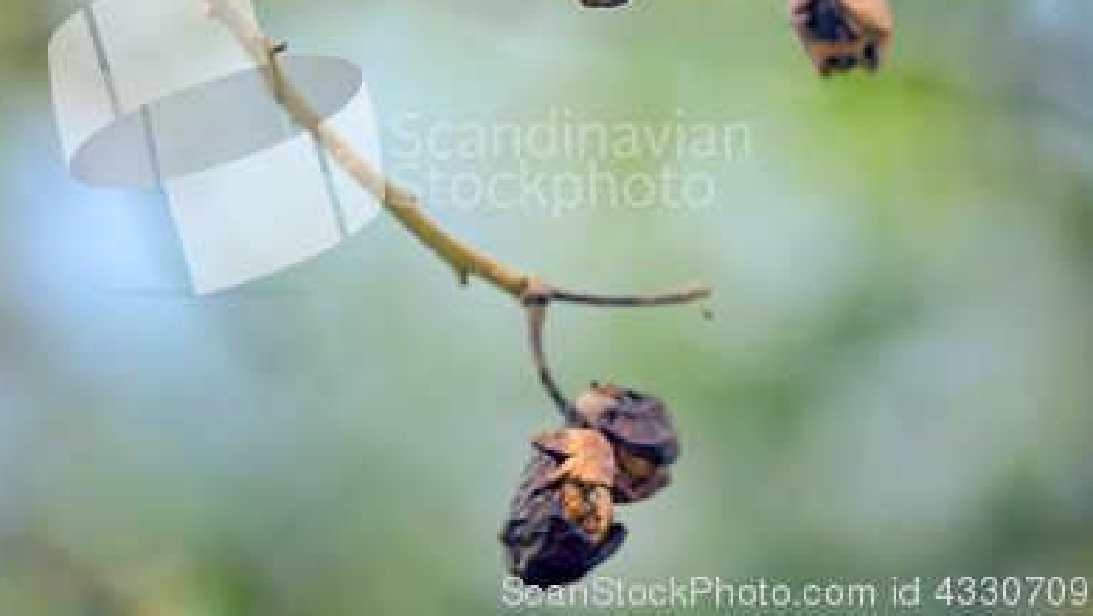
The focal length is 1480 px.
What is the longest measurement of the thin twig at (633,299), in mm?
It's 45 millimetres long.

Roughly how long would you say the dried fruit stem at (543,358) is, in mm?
Around 36 millimetres long.

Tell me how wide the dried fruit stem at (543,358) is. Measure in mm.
About 4 millimetres.

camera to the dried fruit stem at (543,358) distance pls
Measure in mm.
Roughly 395 millimetres from the viewpoint.

